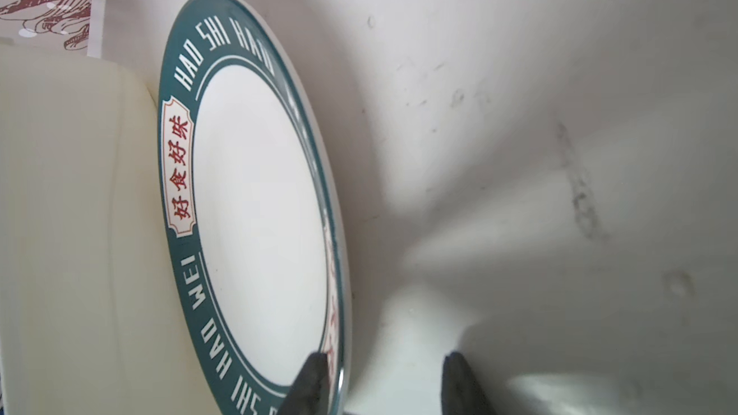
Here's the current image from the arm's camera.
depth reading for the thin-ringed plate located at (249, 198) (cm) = 16.5
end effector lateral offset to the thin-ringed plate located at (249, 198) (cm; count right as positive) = -5.7
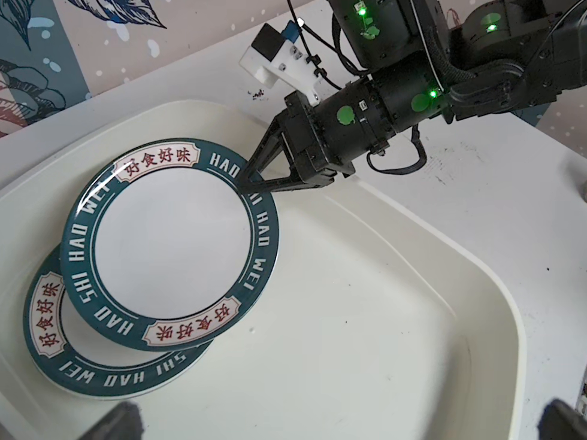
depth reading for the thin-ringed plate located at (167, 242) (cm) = 38.3
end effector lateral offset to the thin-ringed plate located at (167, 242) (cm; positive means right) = -15.7
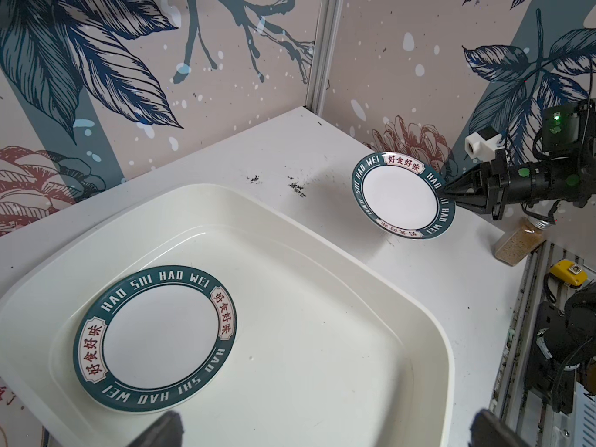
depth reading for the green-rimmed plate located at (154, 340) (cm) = 38.4
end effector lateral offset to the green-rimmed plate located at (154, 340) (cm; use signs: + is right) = -21.9
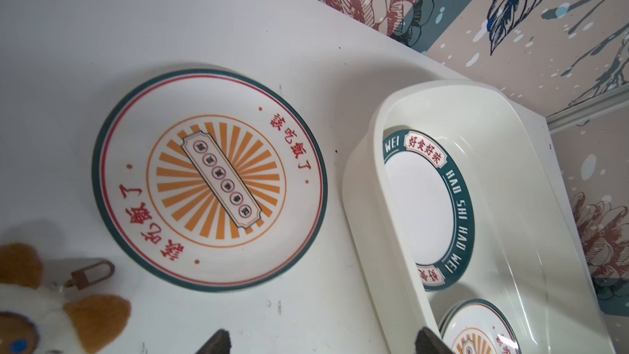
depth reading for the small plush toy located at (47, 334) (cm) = 12.1
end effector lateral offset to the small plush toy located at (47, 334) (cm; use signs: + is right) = -14.0
